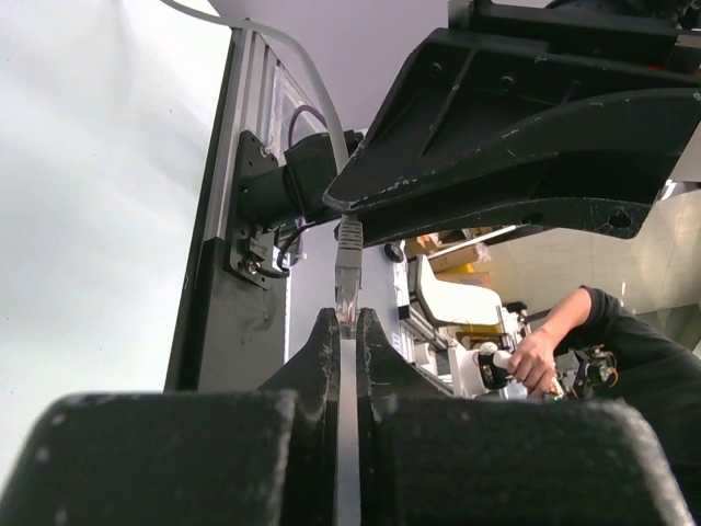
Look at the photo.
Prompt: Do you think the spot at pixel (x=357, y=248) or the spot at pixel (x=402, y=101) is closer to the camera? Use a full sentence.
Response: For the spot at pixel (x=357, y=248) versus the spot at pixel (x=402, y=101), closer to the camera is the spot at pixel (x=357, y=248).

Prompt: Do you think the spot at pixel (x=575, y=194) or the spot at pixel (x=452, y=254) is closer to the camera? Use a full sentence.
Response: For the spot at pixel (x=575, y=194) versus the spot at pixel (x=452, y=254), closer to the camera is the spot at pixel (x=575, y=194).

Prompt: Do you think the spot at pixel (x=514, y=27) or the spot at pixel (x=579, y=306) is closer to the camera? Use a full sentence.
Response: For the spot at pixel (x=514, y=27) versus the spot at pixel (x=579, y=306), closer to the camera is the spot at pixel (x=514, y=27).

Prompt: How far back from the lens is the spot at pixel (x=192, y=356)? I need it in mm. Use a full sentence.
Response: The spot at pixel (x=192, y=356) sits 374 mm from the camera.

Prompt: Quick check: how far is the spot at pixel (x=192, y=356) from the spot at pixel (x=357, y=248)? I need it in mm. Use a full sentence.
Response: The Euclidean distance from the spot at pixel (x=192, y=356) to the spot at pixel (x=357, y=248) measures 282 mm.

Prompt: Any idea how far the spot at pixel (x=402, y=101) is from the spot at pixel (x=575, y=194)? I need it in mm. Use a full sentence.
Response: The 3D distance between the spot at pixel (x=402, y=101) and the spot at pixel (x=575, y=194) comes to 81 mm.

